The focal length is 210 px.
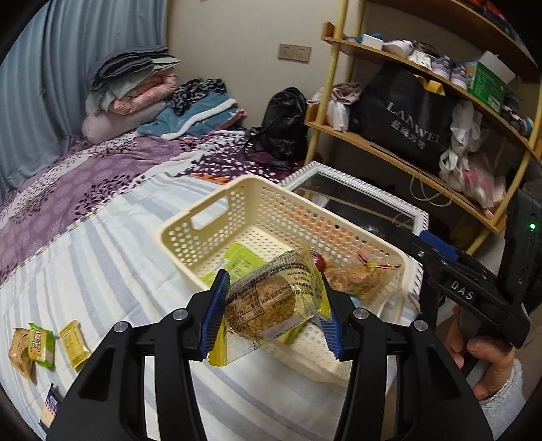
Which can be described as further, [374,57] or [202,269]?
[374,57]

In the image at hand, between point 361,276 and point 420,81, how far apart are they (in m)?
0.533

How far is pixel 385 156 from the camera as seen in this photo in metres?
0.535

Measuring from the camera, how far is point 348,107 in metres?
0.581

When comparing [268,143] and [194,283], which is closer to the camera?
[194,283]

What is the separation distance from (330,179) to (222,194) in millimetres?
407

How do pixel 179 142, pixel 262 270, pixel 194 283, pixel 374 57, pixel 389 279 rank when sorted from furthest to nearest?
pixel 179 142
pixel 374 57
pixel 389 279
pixel 194 283
pixel 262 270

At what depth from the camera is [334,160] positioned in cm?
94.2

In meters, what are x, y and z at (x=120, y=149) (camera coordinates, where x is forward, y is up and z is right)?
(0.791, 0.358, -0.733)

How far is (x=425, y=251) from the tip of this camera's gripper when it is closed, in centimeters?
13.0

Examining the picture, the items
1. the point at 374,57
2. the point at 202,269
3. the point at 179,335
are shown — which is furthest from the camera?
the point at 374,57

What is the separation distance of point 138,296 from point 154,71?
1215 mm

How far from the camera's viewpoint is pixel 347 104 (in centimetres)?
56.8

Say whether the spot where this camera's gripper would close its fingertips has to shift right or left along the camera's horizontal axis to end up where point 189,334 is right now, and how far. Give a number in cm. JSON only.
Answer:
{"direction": "left", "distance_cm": 3.0}

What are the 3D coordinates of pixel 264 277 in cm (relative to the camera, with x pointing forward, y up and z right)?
(9.7, -2.6, -0.2)

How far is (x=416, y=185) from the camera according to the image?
706 mm

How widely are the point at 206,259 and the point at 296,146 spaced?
634mm

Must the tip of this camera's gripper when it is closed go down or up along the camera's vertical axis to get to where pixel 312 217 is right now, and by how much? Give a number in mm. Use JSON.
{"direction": "up", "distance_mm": 42}

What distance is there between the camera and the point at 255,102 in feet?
3.366

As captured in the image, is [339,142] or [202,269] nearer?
[202,269]

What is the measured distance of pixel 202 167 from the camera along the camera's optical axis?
73.5 centimetres

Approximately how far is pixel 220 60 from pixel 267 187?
1.164m

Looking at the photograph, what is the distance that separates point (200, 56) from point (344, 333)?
1.556m

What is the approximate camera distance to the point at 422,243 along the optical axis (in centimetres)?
14.5

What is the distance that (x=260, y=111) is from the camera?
41.24 inches

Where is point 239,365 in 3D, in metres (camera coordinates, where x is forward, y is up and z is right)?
(0.214, -0.177, -0.036)

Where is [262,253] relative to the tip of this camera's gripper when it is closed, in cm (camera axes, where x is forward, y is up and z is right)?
(22.1, -1.7, -1.0)
